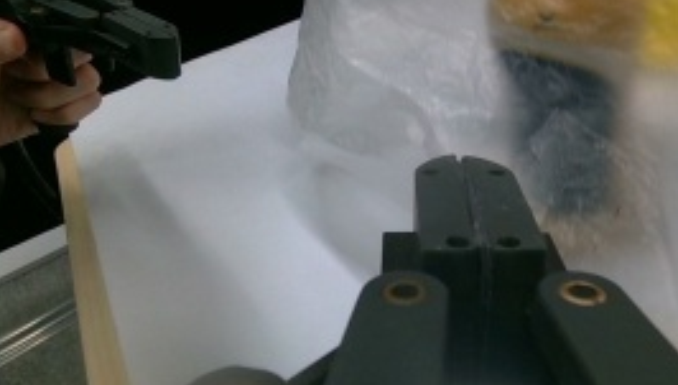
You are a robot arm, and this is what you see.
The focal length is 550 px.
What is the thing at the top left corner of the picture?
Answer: It is a hand holding a black gripper-like device.
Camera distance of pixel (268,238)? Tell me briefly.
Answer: Its depth is about 33cm.
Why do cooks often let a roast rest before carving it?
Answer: Resting helps the meat hold on to its juices, so less runs out when it is cut.
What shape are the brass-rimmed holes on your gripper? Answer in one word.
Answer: Round
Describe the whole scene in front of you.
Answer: A white tabletop with a light wood-coloured edge fills much of the view, with my dark gripper jaws closed in the foreground. Crinkly clear plastic lies toward the back, with blurry dark, orange-brown and yellow areas at the upper right. The area beyond the table at the upper left is dark.
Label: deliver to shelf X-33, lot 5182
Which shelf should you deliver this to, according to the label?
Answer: Shelf X-33
